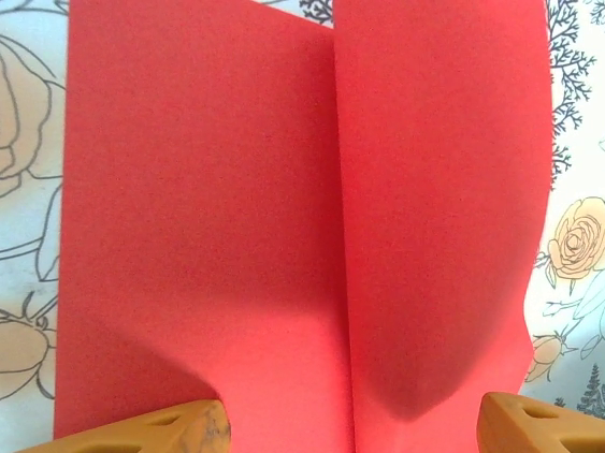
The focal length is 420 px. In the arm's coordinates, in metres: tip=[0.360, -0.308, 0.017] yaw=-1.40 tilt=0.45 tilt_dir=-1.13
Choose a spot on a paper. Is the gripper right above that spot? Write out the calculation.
Paper: at (269, 215)
Going straight down, the gripper lands at: (333, 394)
Gap right in the picture: about -0.012 m
Gap up in the picture: about 0.045 m
Picture right, in the arm's axes = (cos(yaw), sin(yaw)) = (cos(-1.40), sin(-1.40)) = (0.170, -0.985)
Picture up, in the arm's axes = (-sin(yaw), cos(yaw)) = (0.985, 0.170)
Move = gap right * picture right + gap up * picture up = -0.012 * (0.170, -0.985) + 0.045 * (0.985, 0.170) = (0.042, 0.019) m
New position = tip + move = (0.360, -0.308) + (0.042, 0.019) = (0.402, -0.289) m
Length of the move = sqrt(0.042^2 + 0.019^2) = 0.046 m
Lined up (within 0.02 m)? 0.046 >= 0.02, so no
